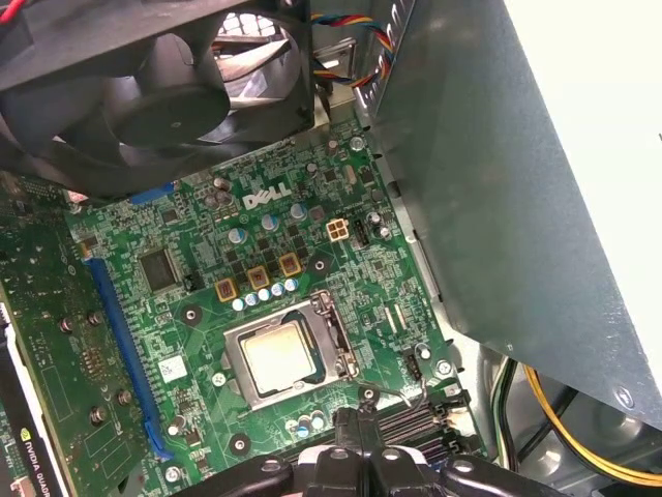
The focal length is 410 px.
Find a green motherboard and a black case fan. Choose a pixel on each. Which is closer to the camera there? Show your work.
Green motherboard: pixel (270, 289), depth: about 22.3 cm
Black case fan: pixel (127, 97), depth: about 11.3 cm
Comparison: 11.3 < 22.3
Closer to the camera: black case fan
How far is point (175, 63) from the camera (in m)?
0.114
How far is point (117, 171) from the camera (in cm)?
15.7
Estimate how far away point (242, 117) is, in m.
0.168
